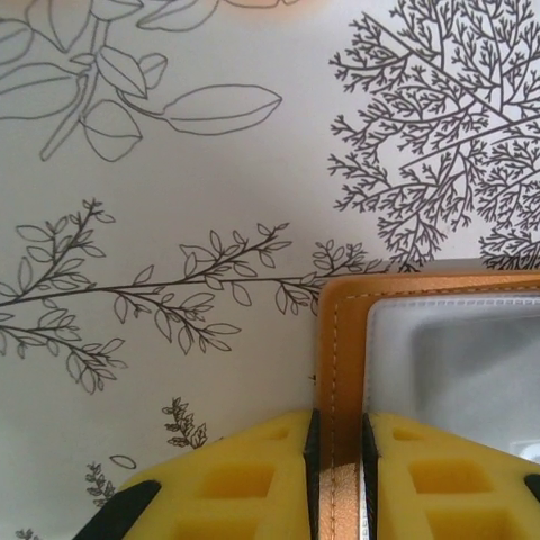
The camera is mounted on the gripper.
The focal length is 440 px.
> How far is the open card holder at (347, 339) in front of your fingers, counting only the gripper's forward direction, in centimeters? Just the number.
0.5
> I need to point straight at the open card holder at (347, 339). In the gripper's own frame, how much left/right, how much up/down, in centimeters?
right: 0.1, up: 2.0
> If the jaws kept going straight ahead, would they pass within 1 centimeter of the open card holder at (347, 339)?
nope
